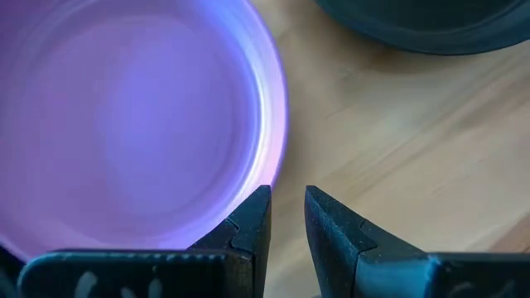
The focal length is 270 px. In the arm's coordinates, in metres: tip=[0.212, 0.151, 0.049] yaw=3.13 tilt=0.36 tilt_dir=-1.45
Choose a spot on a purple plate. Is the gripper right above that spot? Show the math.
Purple plate: pixel (144, 102)
Spot straight below the gripper: (288, 182)
Gap right in the image ≈ -0.092 m
Gap up in the image ≈ 0.052 m
Image right, in the arm's axes = (cos(yaw), sin(yaw)) = (cos(3.13), sin(3.13)) = (-1.000, 0.012)
Image up, in the arm's axes = (-sin(yaw), cos(yaw)) = (-0.012, -1.000)
Move = gap right · image right + gap up · image up = -0.092 · (-1.000, 0.012) + 0.052 · (-0.012, -1.000) = (0.091, -0.053) m
Goal = tip + move = (0.212, 0.151) + (0.091, -0.053) = (0.303, 0.098) m
Length of the move = √(0.091² + (-0.053)²) = 0.105 m
Lined up (within 0.02 m)? 0.105 ≥ 0.02, so no
